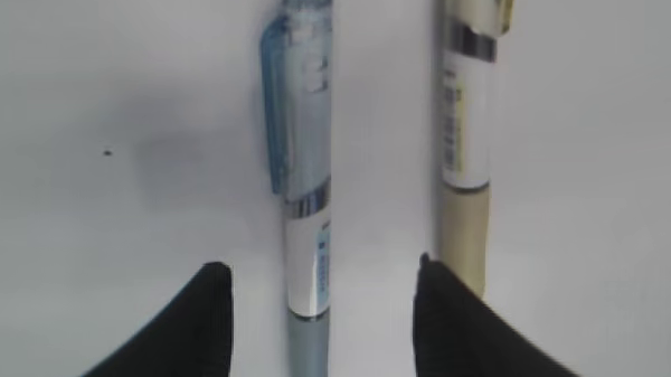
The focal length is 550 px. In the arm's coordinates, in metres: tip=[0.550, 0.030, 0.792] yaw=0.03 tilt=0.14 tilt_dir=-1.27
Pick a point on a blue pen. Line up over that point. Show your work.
Blue pen: at (308, 244)
Where the gripper would land: (319, 241)
Error right in the image: about -0.003 m
Error up in the image: about -0.001 m
Image right, in the arm's axes = (cos(yaw), sin(yaw)) = (cos(0.03), sin(0.03)) = (1.000, 0.030)
Image up, in the arm's axes = (-sin(yaw), cos(yaw)) = (-0.030, 1.000)
Move = error right * image right + error up * image up = -0.003 * (1.000, 0.030) + (-0.001) * (-0.030, 1.000) = (-0.003, -0.001) m
Goal = tip + move = (0.550, 0.030) + (-0.003, -0.001) = (0.547, 0.029) m
Length of the move = sqrt((-0.003)^2 + (-0.001)^2) = 0.003 m
Already lined up (within 0.02 m)? 0.003 < 0.02, so yes
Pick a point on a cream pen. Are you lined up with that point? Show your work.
Cream pen: at (464, 131)
Where the gripper would land: (319, 241)
Error right in the image: about 0.033 m
Error up in the image: about 0.030 m
Image right, in the arm's axes = (cos(yaw), sin(yaw)) = (cos(0.03), sin(0.03)) = (1.000, 0.030)
Image up, in the arm's axes = (-sin(yaw), cos(yaw)) = (-0.030, 1.000)
Move = error right * image right + error up * image up = 0.033 * (1.000, 0.030) + 0.030 * (-0.030, 1.000) = (0.032, 0.031) m
Goal = tip + move = (0.550, 0.030) + (0.032, 0.031) = (0.582, 0.061) m
Length of the move = sqrt(0.032^2 + 0.031^2) = 0.045 m
Lined up (within 0.02 m)? 0.045 >= 0.02, so no
